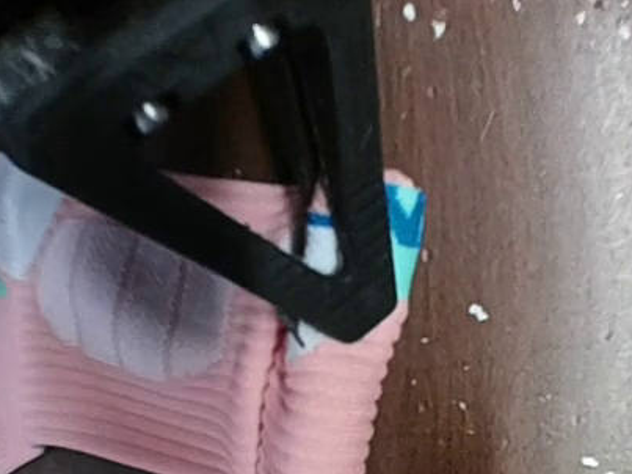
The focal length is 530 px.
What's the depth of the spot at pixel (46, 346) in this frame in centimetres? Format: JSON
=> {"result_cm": 14.8}
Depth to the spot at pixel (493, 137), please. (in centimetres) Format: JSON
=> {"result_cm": 13.0}
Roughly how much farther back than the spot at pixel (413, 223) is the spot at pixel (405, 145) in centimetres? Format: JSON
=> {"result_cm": 2.1}
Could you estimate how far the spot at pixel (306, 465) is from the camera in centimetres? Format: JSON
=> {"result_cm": 10.7}
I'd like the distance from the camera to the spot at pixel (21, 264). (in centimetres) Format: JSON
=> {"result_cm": 15.1}
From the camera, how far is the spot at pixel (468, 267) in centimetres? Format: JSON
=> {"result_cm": 12.8}
